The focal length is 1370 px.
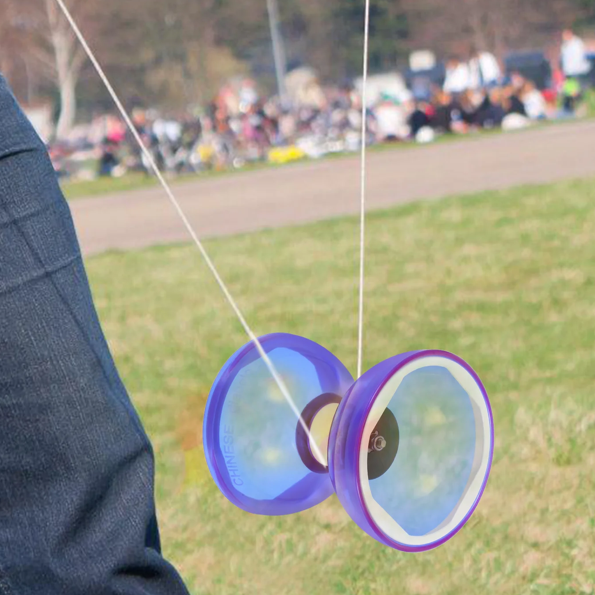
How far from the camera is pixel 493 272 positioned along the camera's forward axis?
6973 mm

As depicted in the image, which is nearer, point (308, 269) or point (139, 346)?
point (139, 346)

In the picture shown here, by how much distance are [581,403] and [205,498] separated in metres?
1.25

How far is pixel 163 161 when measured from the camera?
2485cm

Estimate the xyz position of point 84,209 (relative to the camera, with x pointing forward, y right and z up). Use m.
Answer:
(17.23, -2.67, 1.11)

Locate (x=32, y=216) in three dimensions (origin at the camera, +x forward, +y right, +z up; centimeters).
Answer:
(170, -33, 10)

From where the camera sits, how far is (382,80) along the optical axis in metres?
53.5

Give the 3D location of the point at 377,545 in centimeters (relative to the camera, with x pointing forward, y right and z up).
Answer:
(328, 19, -59)

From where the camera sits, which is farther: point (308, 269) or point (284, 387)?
point (308, 269)

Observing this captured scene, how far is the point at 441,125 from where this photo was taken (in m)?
24.6

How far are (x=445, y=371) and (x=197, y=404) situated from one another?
9.82ft

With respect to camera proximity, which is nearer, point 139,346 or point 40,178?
point 40,178

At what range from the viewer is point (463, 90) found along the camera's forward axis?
88.0ft

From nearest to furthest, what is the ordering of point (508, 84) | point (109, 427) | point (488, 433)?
point (109, 427)
point (488, 433)
point (508, 84)

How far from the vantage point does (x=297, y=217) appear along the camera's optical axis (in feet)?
37.6

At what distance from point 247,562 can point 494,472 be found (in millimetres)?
805

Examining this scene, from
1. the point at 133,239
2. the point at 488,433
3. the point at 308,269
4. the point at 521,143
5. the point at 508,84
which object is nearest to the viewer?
the point at 488,433

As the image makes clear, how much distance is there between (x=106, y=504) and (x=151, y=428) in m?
3.02

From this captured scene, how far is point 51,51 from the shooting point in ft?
223

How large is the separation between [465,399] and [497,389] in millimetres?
2645

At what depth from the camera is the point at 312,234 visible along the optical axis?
9647 millimetres

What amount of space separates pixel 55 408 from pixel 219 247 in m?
7.92

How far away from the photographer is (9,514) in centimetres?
168
